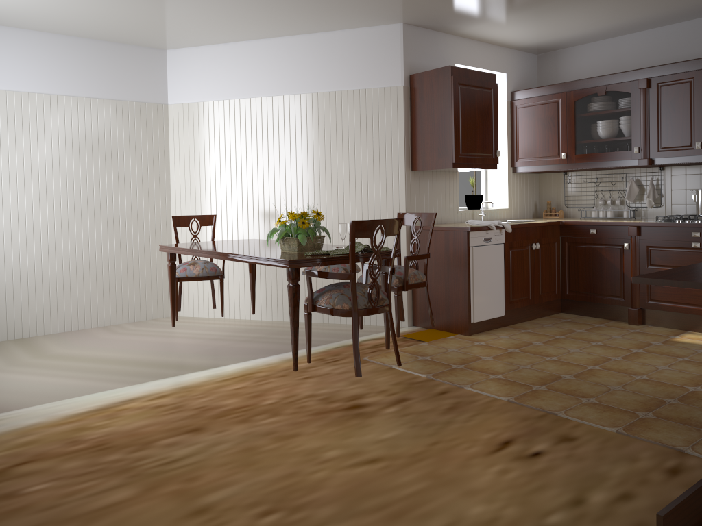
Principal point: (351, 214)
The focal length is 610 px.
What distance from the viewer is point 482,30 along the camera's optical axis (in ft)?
16.8

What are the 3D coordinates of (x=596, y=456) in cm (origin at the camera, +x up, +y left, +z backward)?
(-96, -98, -241)

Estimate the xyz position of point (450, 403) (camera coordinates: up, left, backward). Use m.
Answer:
(-0.96, -0.50, -3.08)

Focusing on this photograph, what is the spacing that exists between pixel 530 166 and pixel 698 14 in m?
1.78

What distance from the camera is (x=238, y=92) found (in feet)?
17.5

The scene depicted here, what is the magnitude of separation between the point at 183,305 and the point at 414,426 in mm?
3340

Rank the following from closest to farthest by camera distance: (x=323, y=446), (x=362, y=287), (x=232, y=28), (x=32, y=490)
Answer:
1. (x=32, y=490)
2. (x=323, y=446)
3. (x=362, y=287)
4. (x=232, y=28)

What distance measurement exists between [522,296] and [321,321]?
1.67 m

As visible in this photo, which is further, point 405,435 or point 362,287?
point 362,287

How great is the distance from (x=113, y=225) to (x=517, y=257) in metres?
3.43

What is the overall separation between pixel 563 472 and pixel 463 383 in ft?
3.59

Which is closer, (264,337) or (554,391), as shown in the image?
(554,391)

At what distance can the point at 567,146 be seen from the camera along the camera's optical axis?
5330 millimetres

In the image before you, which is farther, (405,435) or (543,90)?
(543,90)

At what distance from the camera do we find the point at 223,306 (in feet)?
14.6

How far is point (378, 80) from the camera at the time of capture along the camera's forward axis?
16.2 feet

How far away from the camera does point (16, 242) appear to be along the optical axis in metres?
4.77

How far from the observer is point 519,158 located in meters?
5.72

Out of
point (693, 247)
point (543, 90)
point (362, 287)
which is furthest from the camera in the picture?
point (543, 90)

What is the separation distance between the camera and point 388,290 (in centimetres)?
304

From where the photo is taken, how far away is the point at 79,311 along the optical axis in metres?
5.07

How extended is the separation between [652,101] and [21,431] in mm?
4747

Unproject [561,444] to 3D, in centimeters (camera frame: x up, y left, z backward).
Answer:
(-96, -88, -253)
